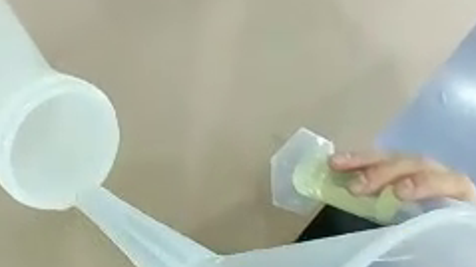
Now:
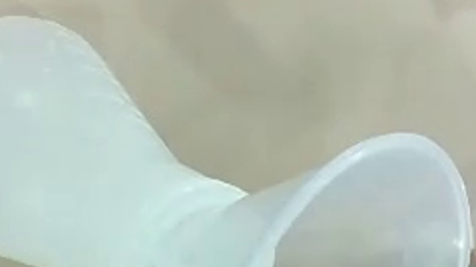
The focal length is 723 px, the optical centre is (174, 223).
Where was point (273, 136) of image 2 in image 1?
[155, 57]
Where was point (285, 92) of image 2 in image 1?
[165, 19]
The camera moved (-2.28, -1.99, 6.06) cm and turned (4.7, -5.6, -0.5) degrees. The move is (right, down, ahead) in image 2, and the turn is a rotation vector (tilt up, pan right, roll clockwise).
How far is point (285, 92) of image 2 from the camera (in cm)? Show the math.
Same point in image 1: (165, 19)
Lens distortion: too large to triangulate
Estimated depth ~ 39.9 cm
